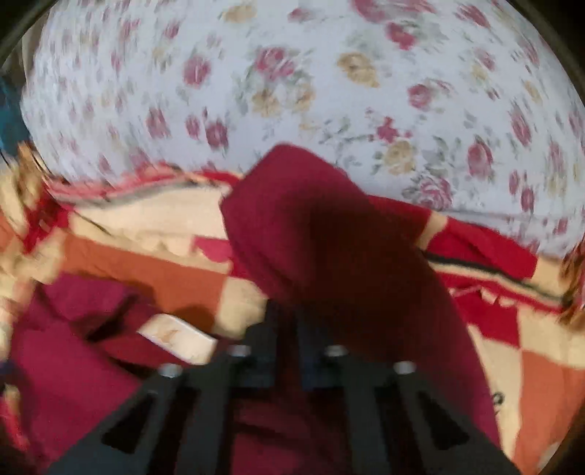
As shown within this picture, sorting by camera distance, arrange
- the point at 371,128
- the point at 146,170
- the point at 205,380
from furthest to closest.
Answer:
the point at 146,170, the point at 371,128, the point at 205,380

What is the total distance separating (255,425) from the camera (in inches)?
3.16

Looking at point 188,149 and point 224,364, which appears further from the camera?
point 188,149

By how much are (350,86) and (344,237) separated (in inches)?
3.81

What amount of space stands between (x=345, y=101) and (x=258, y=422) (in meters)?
0.184

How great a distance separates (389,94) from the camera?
104 millimetres

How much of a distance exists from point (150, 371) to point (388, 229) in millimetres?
158

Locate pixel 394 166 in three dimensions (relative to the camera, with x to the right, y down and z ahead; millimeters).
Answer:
(73, -54, 126)

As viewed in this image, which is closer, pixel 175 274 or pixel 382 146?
pixel 382 146

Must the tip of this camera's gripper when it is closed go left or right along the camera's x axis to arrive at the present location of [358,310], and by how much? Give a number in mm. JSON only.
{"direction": "right", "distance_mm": 39}

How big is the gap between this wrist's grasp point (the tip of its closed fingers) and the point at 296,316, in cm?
2.9

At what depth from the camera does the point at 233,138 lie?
0.145m

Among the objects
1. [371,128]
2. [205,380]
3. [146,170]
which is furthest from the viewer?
[146,170]

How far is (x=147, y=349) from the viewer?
0.319 feet

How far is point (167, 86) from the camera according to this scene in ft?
0.427

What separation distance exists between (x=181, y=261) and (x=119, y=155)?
146mm

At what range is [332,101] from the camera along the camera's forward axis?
0.116 m

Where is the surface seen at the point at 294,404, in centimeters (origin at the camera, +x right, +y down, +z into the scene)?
(0.5, 7.1, 8.6)

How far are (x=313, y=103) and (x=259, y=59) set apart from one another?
0.169 ft

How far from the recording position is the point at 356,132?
123 millimetres

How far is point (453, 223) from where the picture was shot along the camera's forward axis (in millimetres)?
120

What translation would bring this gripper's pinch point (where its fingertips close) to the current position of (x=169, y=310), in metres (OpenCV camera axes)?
(-0.079, 0.005, 0.006)

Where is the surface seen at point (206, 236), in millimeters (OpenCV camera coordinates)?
(-58, -10, 163)

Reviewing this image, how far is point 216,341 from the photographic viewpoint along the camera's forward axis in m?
0.108

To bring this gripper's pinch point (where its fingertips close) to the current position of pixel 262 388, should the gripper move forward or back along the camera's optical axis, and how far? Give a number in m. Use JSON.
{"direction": "back", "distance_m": 0.064}

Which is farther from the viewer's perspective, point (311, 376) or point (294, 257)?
point (294, 257)

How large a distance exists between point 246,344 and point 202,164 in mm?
140
